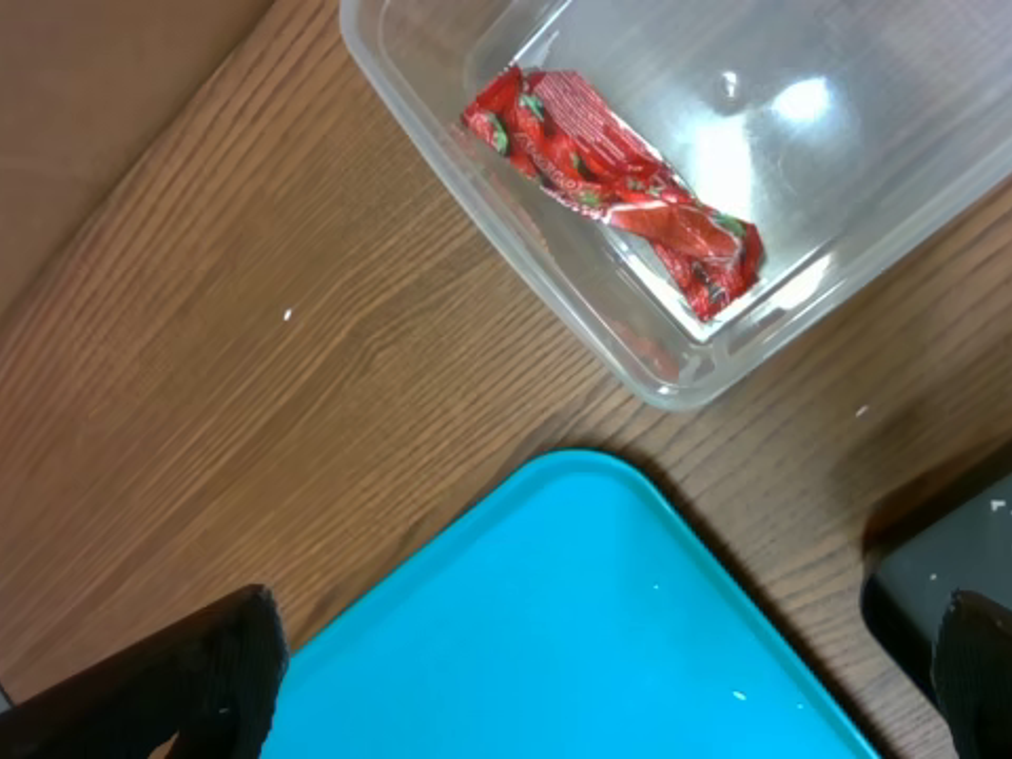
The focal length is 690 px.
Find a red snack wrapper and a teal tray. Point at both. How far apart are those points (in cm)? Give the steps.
Red snack wrapper: at (538, 114), depth ≈ 27.3 cm
Teal tray: at (561, 635), depth ≈ 35.4 cm
Difference across the image ≈ 23.9 cm
Depth difference = 35.4 − 27.3 = 8.1 cm
Distance = √(difference across the image² + depth difference²) = √(23.9² + 8.1²) = 25.2 cm
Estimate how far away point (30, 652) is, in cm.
44.8
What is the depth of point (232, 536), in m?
0.398
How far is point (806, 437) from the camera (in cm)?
31.5
